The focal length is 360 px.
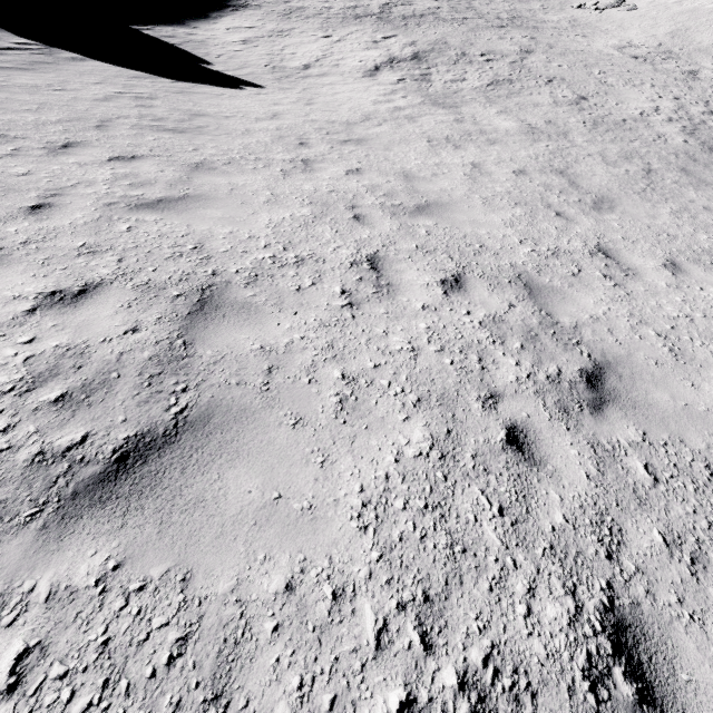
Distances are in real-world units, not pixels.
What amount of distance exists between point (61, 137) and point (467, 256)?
7.38 meters

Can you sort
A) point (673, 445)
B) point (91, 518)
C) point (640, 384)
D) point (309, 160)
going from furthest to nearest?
point (309, 160), point (640, 384), point (673, 445), point (91, 518)

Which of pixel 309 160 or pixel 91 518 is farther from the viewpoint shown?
pixel 309 160

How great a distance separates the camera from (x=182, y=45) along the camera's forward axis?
50.0 ft

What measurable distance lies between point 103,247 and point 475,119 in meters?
12.1

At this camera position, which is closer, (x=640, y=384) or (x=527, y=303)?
(x=640, y=384)

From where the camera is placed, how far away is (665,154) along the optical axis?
10.7 meters

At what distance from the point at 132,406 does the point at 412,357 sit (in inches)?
93.3

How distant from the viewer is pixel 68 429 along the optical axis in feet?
7.65

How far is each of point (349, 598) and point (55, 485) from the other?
5.95 feet

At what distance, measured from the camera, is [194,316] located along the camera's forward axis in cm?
336

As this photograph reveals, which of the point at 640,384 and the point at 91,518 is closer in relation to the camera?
the point at 91,518

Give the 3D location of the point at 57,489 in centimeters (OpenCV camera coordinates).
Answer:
(-173, 77, 206)

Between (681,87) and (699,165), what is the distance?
12812 mm

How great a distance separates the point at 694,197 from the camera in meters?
8.44

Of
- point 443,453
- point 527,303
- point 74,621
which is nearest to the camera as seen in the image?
point 74,621

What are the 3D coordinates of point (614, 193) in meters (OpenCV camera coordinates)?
(5.86, -3.71, 8.09)

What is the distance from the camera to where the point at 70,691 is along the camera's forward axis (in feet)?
4.96

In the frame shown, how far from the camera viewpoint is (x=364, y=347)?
3477 mm

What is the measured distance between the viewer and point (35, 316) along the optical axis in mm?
2977

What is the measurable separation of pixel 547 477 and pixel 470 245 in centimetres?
388

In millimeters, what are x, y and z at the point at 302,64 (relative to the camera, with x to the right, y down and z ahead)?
(-2416, -13074, 15938)

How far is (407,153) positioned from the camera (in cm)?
888
